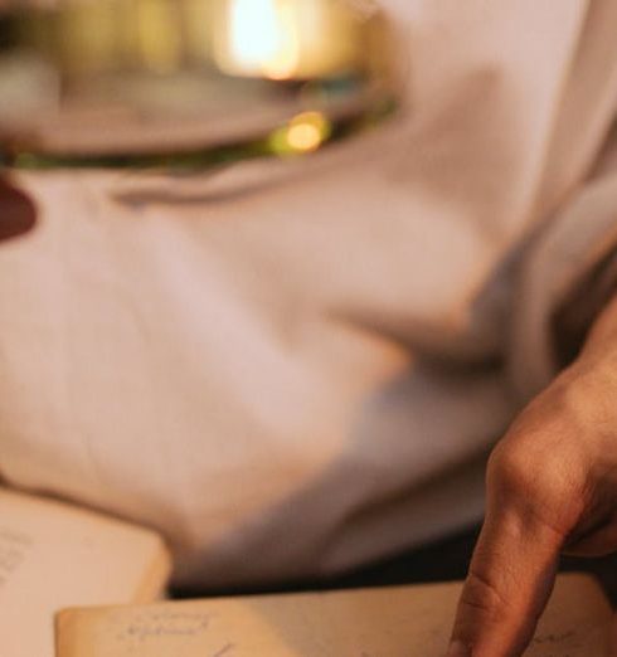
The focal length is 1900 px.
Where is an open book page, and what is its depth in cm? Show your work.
Location: (321, 624)
Opposite edges: (61, 632), (608, 617)
Size in pixels = sqrt((608 - 61)**2 + (632 - 617)**2) = 547 px
Physical size ~ 14.5 cm
Depth = focal length * physical size / size in pixels = 1900 * 14.5 / 547 = 50.4 cm
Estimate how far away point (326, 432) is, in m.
0.600
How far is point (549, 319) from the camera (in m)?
0.610
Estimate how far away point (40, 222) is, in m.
0.607
